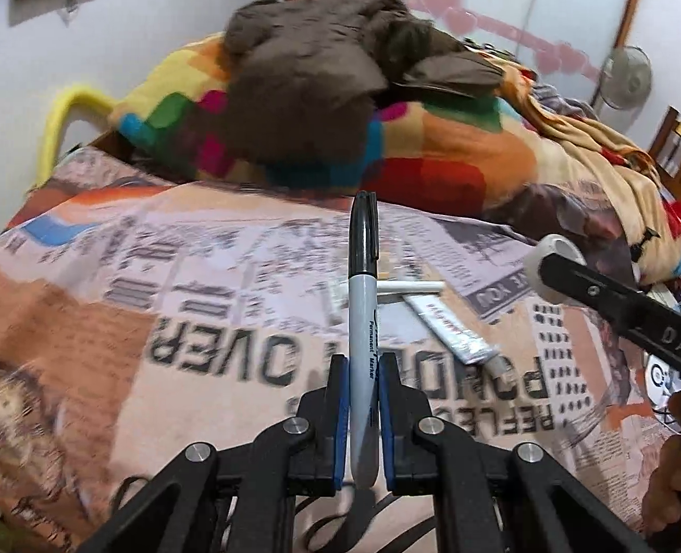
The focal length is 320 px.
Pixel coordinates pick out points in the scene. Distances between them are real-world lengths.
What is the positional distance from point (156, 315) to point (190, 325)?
0.036m

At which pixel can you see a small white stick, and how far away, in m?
(411, 287), 0.268 m

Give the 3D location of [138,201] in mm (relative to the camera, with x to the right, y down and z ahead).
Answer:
(-245, -90, 323)

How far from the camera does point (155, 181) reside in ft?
1.579

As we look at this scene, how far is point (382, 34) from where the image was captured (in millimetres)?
376

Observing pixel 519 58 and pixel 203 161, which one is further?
pixel 519 58

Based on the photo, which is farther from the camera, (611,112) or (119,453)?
(611,112)

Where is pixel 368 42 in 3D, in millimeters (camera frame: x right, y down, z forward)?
(34, -343, 376)

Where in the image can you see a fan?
[625,78]

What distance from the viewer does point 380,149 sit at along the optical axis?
0.405m

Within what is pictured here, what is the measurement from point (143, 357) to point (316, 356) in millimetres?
137

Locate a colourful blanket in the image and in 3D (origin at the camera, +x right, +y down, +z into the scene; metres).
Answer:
(443, 156), at (0.139, -0.167, 0.404)

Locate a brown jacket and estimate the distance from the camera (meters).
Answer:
[312, 78], 0.282 meters

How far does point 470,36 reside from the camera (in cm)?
140.7

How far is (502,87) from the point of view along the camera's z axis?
20.65 inches

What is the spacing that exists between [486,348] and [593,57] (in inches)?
94.39

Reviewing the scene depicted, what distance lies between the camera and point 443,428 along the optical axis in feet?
0.242

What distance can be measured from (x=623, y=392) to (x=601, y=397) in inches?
6.37

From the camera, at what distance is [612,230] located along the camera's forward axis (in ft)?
1.169

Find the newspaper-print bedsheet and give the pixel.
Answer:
(156,313)

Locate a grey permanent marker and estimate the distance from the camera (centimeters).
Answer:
(363,313), 12.4 centimeters

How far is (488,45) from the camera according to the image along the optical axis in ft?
4.213

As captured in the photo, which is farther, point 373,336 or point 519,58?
point 519,58
